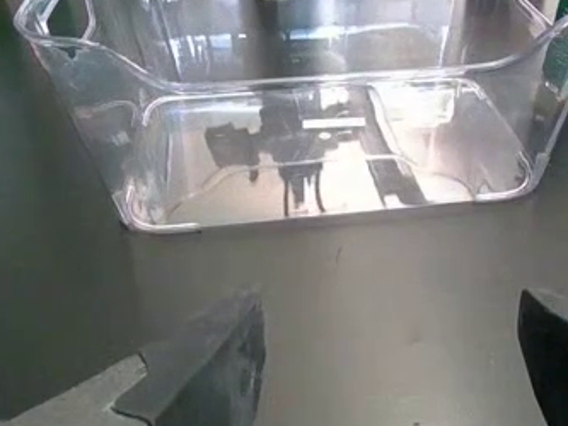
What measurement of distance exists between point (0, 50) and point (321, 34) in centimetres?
29.2

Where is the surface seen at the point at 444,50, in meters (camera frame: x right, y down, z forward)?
(0.113, -0.114, 0.378)

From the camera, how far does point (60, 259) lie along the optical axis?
0.29 metres

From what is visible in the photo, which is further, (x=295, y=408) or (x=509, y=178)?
(x=509, y=178)

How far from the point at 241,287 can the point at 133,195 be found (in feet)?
0.23

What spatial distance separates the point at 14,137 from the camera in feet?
1.26

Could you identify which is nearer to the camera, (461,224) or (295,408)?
(295,408)

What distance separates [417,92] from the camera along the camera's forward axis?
0.24m

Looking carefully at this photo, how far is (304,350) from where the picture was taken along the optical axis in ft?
0.77

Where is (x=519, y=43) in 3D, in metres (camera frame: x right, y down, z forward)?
(0.142, -0.102, 0.319)

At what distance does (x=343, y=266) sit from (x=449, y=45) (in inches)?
7.87

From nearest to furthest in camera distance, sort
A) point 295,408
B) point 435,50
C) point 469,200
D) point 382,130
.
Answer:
point 295,408
point 382,130
point 469,200
point 435,50

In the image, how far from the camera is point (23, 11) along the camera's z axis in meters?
0.23

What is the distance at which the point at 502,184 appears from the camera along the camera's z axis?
0.29m

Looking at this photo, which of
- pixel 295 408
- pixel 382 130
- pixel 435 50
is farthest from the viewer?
pixel 435 50

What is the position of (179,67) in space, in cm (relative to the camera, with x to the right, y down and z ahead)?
(-6.9, -9.9, 38.6)

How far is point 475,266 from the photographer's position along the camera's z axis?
261 mm

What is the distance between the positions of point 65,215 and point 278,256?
124mm

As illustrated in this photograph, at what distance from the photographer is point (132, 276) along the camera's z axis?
27.7 cm

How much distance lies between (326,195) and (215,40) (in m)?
0.16

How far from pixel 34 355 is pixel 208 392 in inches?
7.63

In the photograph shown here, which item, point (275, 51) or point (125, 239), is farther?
point (275, 51)

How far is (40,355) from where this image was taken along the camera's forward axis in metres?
0.25
